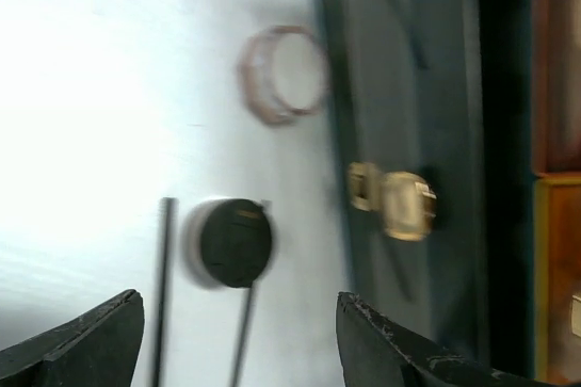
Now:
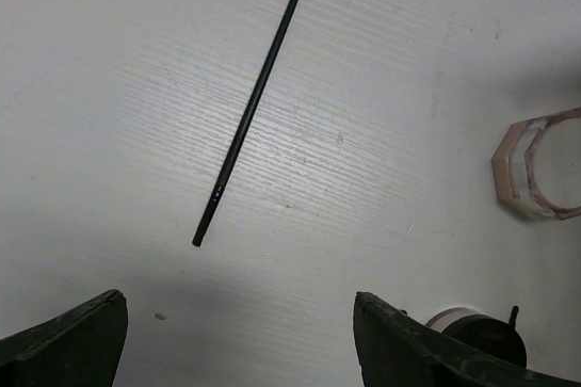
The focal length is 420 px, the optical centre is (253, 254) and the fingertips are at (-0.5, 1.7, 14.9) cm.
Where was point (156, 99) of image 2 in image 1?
out of view
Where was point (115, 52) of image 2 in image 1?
out of view
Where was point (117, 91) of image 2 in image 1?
out of view
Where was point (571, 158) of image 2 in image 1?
[297, 66]
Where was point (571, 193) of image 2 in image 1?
[298, 95]
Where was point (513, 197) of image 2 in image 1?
[259, 98]
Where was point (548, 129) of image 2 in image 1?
[280, 40]
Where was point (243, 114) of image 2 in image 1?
out of view
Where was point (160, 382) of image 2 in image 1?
out of view
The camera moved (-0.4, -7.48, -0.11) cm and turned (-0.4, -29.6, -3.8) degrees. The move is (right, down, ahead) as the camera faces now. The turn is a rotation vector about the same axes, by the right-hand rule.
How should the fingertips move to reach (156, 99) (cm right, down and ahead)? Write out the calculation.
Match in image 1: out of view, so can't triangulate
Estimated depth ≈ 23.5 cm
Right of the camera = (x - centre x) * depth / focal length = (156 - 253) * 23.5 / 420 = -5.4 cm
Down from the camera = (y - centre y) * depth / focal length = (99 - 254) * 23.5 / 420 = -8.7 cm
From the fingertips = (right, down, depth) - fingertips = (-5.4, -8.7, 23.5) - (-0.5, 1.7, 14.9) = (-4.9, -10.4, 8.6) cm
Is that point where the fingertips would close? no
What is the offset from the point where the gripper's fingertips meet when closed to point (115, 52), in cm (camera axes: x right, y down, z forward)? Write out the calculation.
Match in image 1: out of view, so can't triangulate
Estimated depth ≈ 22.9 cm
Right of the camera = (x - centre x) * depth / focal length = (115 - 253) * 22.9 / 420 = -7.5 cm
Down from the camera = (y - centre y) * depth / focal length = (52 - 254) * 22.9 / 420 = -11.0 cm
From the fingertips = (right, down, depth) - fingertips = (-7.5, -11.0, 22.9) - (-0.5, 1.7, 14.9) = (-7.0, -12.7, 8.0) cm
Is that point where the fingertips would close? no
